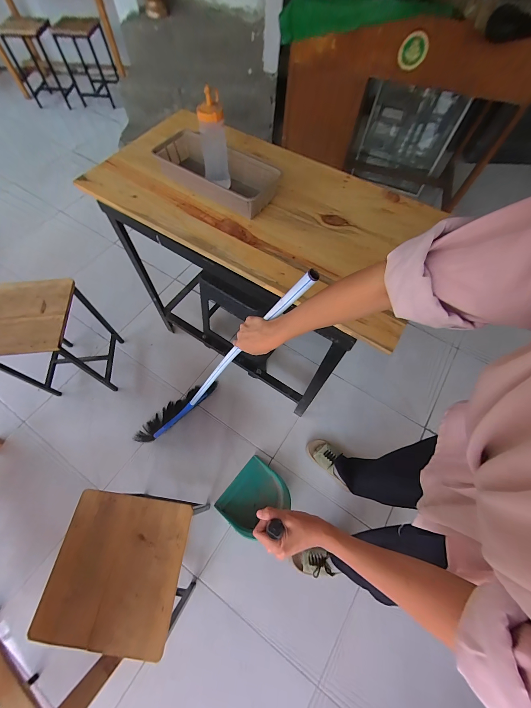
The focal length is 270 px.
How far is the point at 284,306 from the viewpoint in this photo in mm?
454

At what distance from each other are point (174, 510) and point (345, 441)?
2.657 ft

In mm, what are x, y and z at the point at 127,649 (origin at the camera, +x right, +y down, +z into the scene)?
(-287, 614, 524)

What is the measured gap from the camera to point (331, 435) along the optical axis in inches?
47.38

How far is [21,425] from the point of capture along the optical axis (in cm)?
112.1

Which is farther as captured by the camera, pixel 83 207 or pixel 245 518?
pixel 83 207

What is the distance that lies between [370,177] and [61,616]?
2.776 m

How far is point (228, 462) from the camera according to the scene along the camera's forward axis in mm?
1087

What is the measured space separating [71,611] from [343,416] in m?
1.079

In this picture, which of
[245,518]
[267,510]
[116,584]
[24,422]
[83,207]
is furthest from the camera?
[83,207]

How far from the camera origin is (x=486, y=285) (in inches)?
9.82

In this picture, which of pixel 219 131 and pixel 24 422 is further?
pixel 24 422

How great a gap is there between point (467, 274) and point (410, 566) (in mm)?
345

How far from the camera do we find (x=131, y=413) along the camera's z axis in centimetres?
114.6

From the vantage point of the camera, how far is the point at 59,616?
1.801 feet

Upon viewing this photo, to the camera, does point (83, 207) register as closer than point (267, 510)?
No

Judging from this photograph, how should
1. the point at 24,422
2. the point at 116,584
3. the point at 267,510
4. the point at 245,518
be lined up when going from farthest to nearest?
the point at 24,422 → the point at 245,518 → the point at 116,584 → the point at 267,510

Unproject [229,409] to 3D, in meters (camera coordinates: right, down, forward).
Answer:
(-0.165, 0.252, 1.179)

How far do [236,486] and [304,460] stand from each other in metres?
0.308

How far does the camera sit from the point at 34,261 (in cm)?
159.2

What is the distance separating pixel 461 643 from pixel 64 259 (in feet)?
7.168

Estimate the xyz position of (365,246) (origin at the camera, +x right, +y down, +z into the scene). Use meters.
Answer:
(0.253, -0.273, 0.700)

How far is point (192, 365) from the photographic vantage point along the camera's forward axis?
4.654 ft
